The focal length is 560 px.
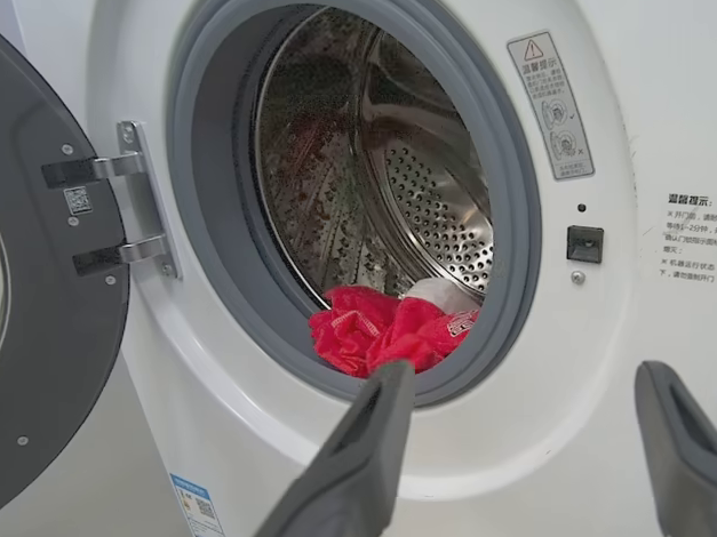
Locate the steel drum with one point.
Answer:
(415, 195)

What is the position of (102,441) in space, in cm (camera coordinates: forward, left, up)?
(103.3, 41.2, -28.7)

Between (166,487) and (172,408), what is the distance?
320 millimetres

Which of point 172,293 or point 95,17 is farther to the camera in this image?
point 172,293

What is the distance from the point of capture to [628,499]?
33.0 centimetres

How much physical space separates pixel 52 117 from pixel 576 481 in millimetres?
470

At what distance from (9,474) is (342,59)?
0.520 metres

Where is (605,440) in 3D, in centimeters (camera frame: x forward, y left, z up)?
(32.5, -15.3, -11.0)

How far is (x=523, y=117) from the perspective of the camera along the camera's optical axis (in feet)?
1.013

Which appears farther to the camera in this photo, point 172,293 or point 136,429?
point 136,429

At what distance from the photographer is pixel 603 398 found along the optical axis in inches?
12.48

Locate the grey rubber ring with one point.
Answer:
(517, 219)

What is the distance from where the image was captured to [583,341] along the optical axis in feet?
1.086

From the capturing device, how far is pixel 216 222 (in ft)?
1.726

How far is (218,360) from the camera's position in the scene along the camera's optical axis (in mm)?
577

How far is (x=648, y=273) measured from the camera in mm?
274

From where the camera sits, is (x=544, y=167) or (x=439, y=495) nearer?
(x=544, y=167)

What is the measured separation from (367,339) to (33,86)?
313 millimetres

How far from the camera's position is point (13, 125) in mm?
469
